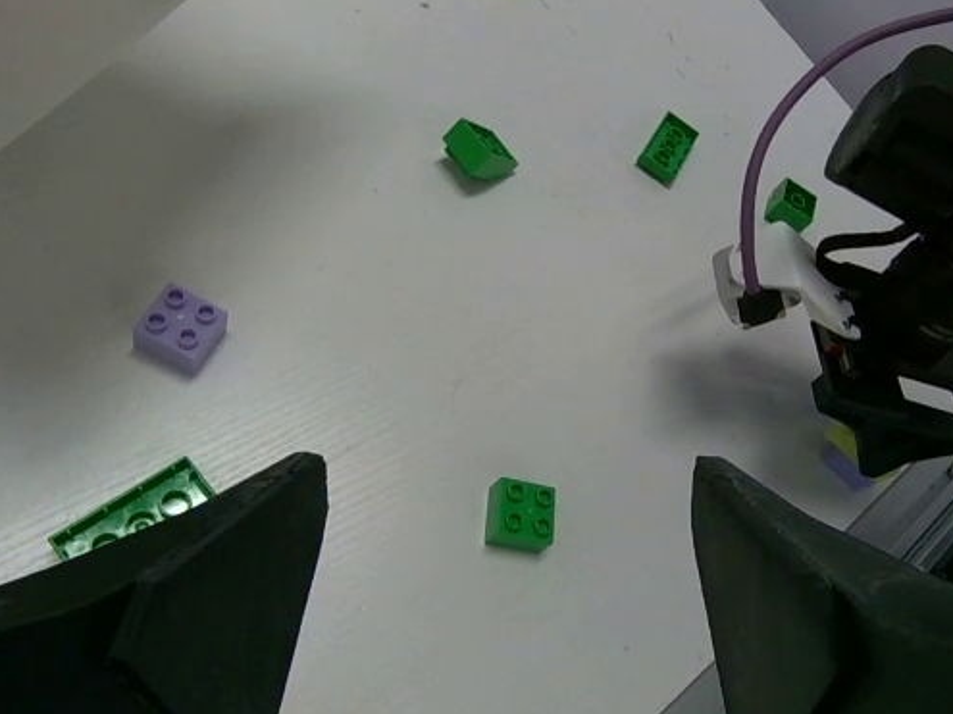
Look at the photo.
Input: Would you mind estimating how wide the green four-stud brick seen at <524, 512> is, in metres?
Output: A grasp on the green four-stud brick seen at <524, 512> requires a jaw opening of about 0.035 m.
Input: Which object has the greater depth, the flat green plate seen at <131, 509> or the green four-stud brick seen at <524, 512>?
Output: Of the pair the flat green plate seen at <131, 509> and the green four-stud brick seen at <524, 512>, the one farther out is the green four-stud brick.
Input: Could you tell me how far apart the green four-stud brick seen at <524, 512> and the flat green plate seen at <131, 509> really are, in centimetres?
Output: A straight line from the green four-stud brick seen at <524, 512> to the flat green plate seen at <131, 509> would be 18.4 cm long.
